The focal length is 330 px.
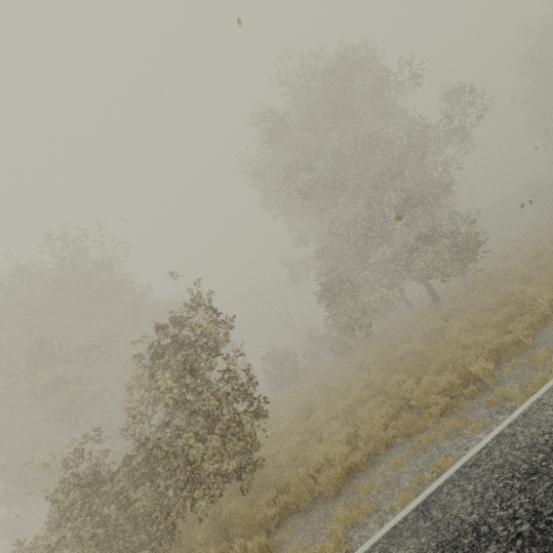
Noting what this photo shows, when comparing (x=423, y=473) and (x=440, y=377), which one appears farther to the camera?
(x=440, y=377)

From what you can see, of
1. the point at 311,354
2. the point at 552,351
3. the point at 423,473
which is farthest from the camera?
the point at 311,354

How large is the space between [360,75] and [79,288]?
66.6ft

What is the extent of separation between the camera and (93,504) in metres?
8.83

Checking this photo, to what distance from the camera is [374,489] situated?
5.73 metres

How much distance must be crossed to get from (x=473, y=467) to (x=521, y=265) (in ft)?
51.2

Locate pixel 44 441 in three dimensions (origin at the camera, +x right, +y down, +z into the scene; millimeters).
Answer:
(-13016, 9324, 19603)

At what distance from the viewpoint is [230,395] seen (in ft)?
25.1

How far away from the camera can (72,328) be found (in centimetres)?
2135

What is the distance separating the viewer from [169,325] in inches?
322

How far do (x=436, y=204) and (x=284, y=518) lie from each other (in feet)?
44.9

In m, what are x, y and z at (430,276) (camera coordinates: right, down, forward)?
(8.42, -0.01, 17.35)

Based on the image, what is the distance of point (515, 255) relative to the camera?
66.4 feet

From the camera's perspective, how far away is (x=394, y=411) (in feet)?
27.9

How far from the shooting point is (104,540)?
8.03 meters

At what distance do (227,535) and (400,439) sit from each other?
4192 millimetres

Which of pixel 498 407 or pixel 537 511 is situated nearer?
pixel 537 511

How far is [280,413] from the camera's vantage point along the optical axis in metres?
16.5

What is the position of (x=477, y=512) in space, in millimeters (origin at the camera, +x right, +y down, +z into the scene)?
(2345, 2736, 3708)

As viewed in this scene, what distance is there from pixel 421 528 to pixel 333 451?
136 inches

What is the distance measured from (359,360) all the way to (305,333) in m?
13.9

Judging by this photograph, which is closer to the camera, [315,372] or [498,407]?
[498,407]

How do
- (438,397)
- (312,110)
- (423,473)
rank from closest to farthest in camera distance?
(423,473)
(438,397)
(312,110)
